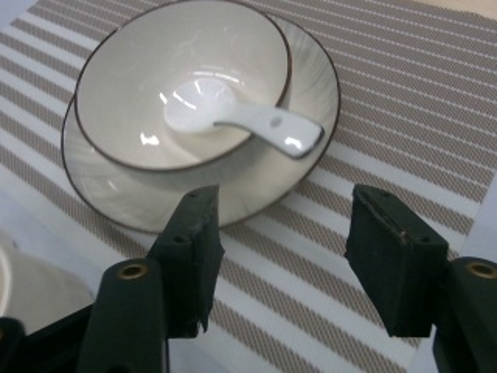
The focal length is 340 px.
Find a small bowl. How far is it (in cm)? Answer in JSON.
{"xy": [191, 41], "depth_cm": 21.0}
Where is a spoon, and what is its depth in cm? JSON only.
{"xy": [202, 106], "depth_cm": 20.6}
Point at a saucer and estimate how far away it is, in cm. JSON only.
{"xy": [134, 196], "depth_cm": 21.5}
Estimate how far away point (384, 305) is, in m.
0.080
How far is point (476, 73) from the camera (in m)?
0.235
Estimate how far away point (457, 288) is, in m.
0.065
